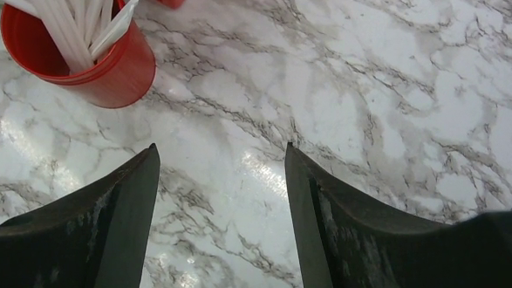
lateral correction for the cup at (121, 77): left
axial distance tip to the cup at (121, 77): 16.4 centimeters
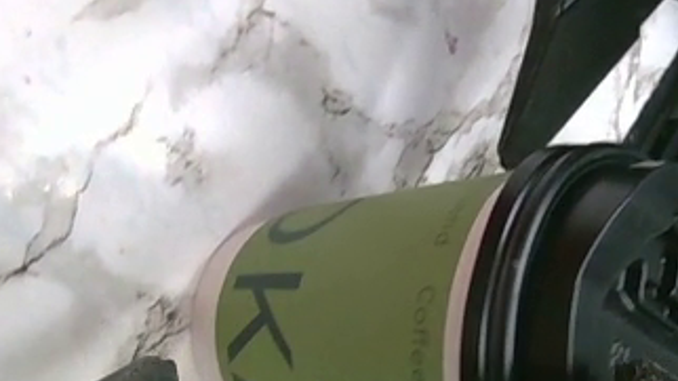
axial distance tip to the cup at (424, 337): 1.3 centimeters
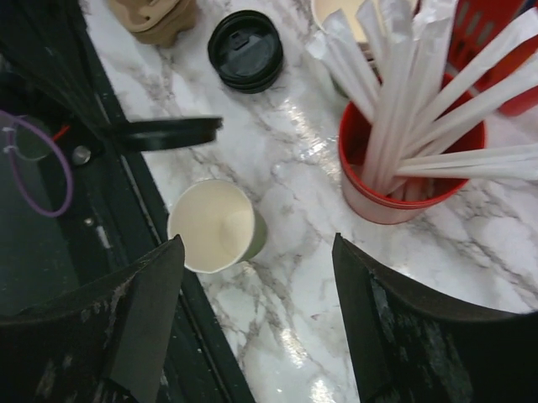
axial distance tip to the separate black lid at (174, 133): 9.7 centimeters
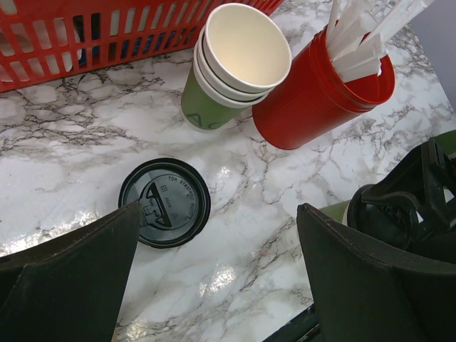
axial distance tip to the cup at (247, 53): 17.1 centimeters
